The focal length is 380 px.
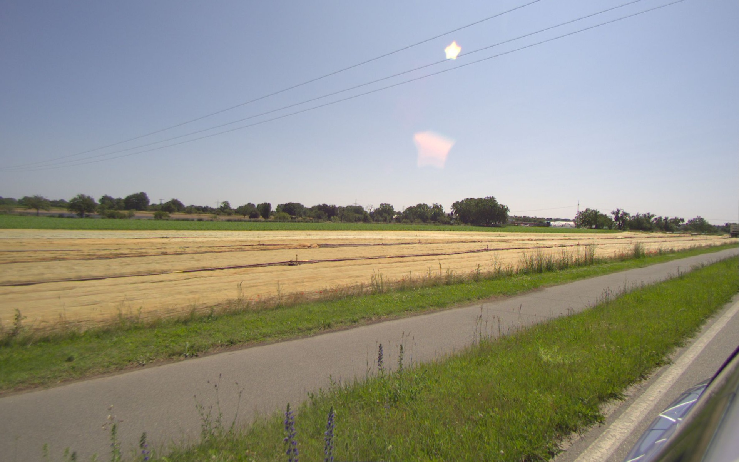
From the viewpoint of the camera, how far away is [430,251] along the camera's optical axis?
28956 millimetres

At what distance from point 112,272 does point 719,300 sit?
18875 mm

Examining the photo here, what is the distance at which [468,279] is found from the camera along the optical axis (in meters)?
12.6

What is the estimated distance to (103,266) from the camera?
1788 centimetres

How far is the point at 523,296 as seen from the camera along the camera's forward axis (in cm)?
1060

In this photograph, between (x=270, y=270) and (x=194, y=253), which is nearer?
(x=270, y=270)

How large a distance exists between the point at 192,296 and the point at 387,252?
17.8m

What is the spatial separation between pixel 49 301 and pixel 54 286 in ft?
11.9

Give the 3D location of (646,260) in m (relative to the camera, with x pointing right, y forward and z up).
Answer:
(15.90, 21.54, -1.85)

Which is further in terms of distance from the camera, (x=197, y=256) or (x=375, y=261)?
(x=197, y=256)

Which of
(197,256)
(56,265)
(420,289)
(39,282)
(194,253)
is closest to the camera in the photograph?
(420,289)

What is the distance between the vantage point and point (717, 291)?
8.09 metres

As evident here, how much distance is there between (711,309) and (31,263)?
25935mm

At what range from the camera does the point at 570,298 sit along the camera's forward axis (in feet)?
34.3

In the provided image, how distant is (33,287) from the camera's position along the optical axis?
12.2 metres

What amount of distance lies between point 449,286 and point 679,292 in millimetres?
5256

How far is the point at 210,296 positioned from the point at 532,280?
10.1 meters

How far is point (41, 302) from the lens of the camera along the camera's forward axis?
935 cm

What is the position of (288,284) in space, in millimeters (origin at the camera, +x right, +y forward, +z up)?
(-2414, 12053, -1764)

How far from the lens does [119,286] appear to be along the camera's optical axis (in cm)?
1193

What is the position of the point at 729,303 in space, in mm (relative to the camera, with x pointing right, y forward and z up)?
(7292, 7640, -1483)

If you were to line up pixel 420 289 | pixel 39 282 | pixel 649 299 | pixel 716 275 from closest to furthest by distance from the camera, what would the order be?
1. pixel 649 299
2. pixel 420 289
3. pixel 716 275
4. pixel 39 282

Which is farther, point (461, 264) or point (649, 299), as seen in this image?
point (461, 264)
